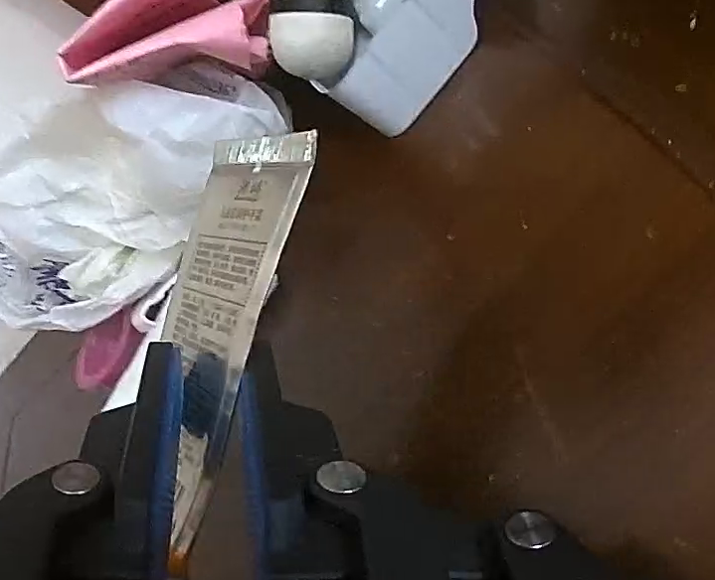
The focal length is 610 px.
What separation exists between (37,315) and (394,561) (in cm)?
22.4

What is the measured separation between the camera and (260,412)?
0.097m

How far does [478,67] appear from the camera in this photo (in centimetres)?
18.0

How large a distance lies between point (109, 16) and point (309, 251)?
9.7cm

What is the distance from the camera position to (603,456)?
0.359ft

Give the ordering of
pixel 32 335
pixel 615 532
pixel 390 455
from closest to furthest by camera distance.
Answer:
pixel 615 532
pixel 390 455
pixel 32 335

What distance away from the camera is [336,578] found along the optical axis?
0.071m

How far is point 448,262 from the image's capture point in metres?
0.159

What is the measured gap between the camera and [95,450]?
0.288 feet

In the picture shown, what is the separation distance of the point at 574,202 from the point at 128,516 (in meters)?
0.114

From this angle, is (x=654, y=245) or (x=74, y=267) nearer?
(x=654, y=245)

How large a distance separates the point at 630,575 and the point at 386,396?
0.078 meters

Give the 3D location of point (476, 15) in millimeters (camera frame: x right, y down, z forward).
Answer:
(43, -88, 188)

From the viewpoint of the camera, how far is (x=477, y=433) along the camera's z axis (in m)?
0.131

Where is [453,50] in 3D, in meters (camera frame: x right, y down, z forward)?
(0.032, -0.072, 0.181)

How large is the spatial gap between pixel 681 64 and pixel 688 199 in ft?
0.120

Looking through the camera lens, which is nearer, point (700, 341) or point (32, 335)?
point (700, 341)

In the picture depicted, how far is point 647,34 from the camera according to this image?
0.451ft

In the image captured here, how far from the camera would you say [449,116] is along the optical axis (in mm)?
181

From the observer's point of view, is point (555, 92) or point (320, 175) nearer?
point (555, 92)

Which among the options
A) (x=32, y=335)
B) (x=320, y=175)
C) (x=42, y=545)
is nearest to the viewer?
(x=42, y=545)

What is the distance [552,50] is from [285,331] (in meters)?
0.116

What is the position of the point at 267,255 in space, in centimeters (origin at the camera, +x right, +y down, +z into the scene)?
(-1.6, -0.6, 11.2)
